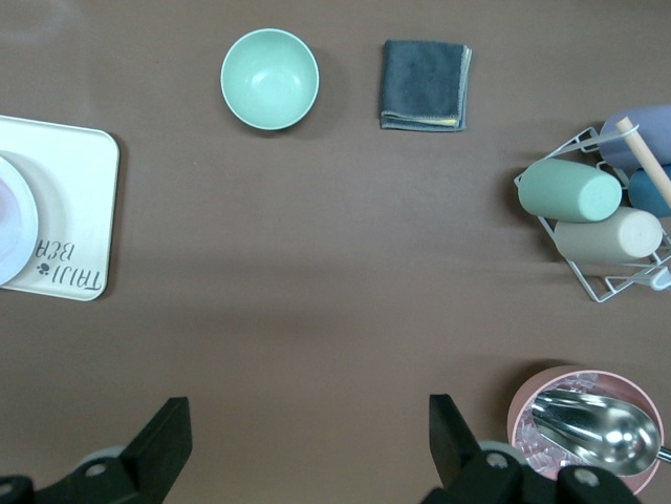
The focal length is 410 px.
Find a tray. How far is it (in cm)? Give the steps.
Location: (68, 163)
Opposite edges: (44, 294), (60, 125)
Size in the image = √((60 - 44)² + (294 - 125)²) = 170 px
Physical size ≈ 26.4 cm
Distance = focal length · physical size / size in the image = 410 · 26.4 / 170 = 63.7 cm
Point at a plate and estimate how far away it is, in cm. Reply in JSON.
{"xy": [17, 202], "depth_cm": 63.1}
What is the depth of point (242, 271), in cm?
62.8
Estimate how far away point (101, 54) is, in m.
0.609
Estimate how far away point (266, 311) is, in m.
0.632
